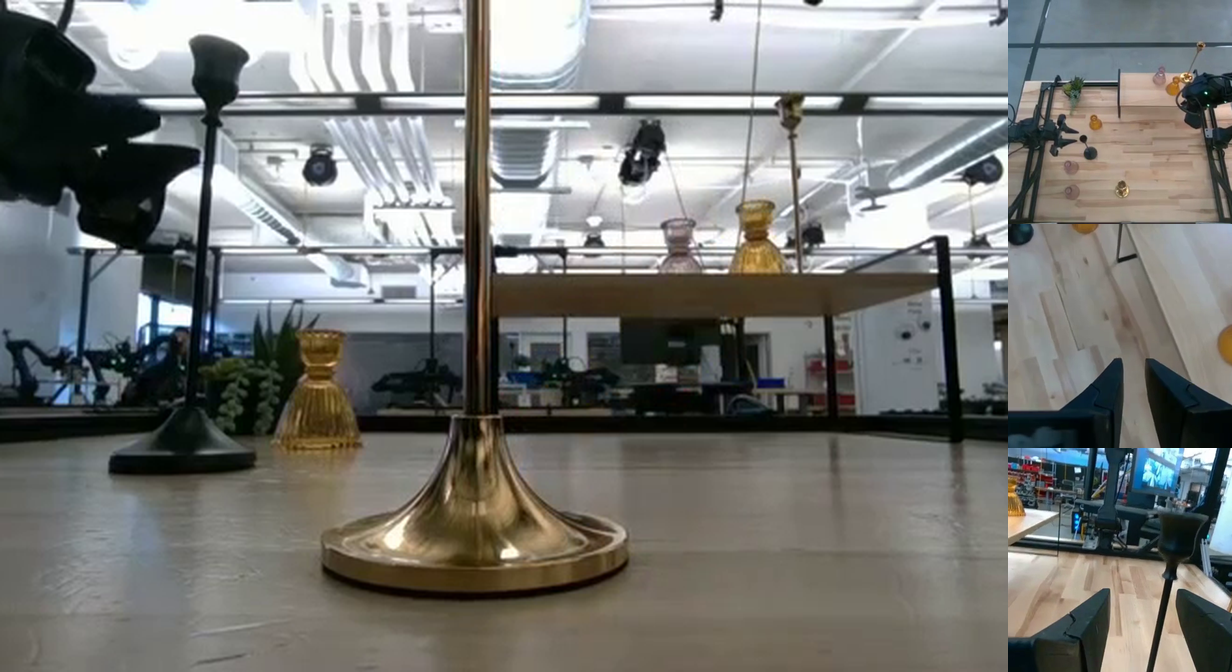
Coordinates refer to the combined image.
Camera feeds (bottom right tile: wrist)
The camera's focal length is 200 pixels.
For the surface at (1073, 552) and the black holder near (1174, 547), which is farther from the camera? The surface at (1073, 552).
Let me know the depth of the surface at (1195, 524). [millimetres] Roughly 121 millimetres.
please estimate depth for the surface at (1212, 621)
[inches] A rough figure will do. Roughly 3 inches.
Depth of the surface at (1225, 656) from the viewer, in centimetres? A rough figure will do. Roughly 6 centimetres.
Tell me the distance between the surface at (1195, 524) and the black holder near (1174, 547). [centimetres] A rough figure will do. Roughly 2 centimetres.
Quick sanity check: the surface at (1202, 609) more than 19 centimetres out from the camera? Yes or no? No.
